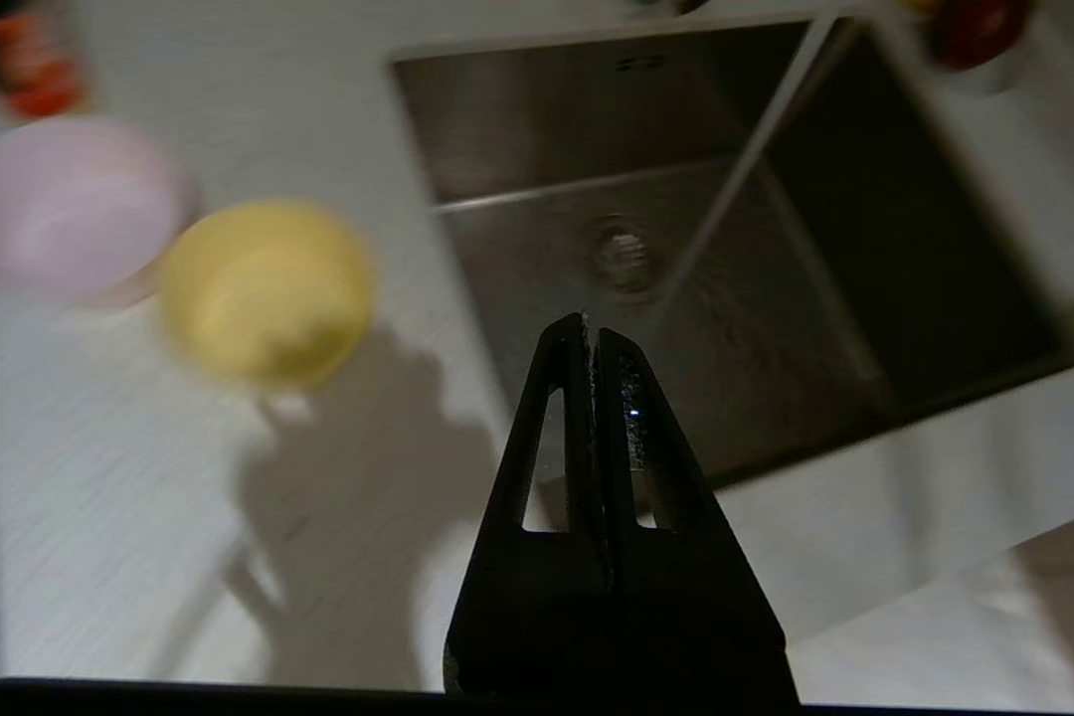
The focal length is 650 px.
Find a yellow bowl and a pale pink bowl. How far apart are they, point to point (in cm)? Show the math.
Yellow bowl: at (266, 276), depth ≈ 43.0 cm
Pale pink bowl: at (58, 212), depth ≈ 41.2 cm
Difference in the image plane ≈ 13.4 cm
Depth difference = 43.0 − 41.2 = 1.8 cm
Total distance = √(difference in the image plane² + depth difference²) = √(13.4² + 1.8²) = 13.5 cm
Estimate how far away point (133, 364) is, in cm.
38.9
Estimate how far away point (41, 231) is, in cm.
40.5
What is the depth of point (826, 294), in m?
0.768
